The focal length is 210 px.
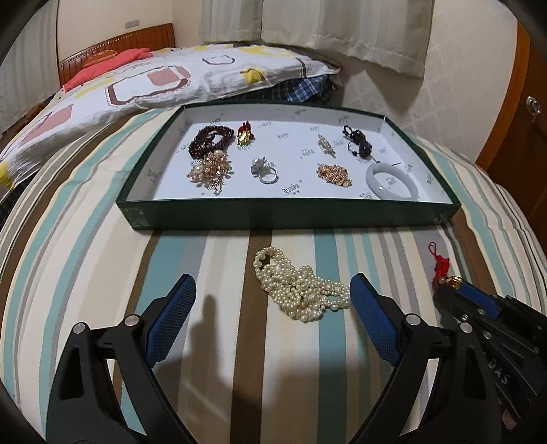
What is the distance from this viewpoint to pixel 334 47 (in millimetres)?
628

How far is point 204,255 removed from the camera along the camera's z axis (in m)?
0.14

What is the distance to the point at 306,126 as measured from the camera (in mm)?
290

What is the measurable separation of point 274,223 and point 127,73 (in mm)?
897

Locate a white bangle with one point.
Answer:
(391, 180)

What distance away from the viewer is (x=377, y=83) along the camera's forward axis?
2.193 ft

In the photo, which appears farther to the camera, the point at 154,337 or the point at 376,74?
the point at 376,74

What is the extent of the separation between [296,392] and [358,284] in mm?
73

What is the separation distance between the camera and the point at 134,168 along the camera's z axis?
15.3 cm

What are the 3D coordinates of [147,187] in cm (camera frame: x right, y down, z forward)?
(-12.2, -3.2, 17.6)

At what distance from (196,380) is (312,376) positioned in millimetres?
68

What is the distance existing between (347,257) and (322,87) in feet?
2.98

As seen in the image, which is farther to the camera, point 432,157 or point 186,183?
point 432,157

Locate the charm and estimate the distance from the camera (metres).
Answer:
[441,269], 0.136 metres

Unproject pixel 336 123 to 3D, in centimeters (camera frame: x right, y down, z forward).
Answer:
(10.0, -15.4, 30.0)

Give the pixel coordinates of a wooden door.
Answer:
(527, 102)

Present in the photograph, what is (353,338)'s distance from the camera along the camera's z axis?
0.11 m

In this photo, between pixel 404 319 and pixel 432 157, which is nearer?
pixel 404 319

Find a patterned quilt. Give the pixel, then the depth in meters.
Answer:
(154, 81), 0.439 meters

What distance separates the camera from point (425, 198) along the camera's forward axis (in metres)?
0.21

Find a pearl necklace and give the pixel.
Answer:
(301, 289)

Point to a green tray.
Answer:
(301,214)

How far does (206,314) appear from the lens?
118mm
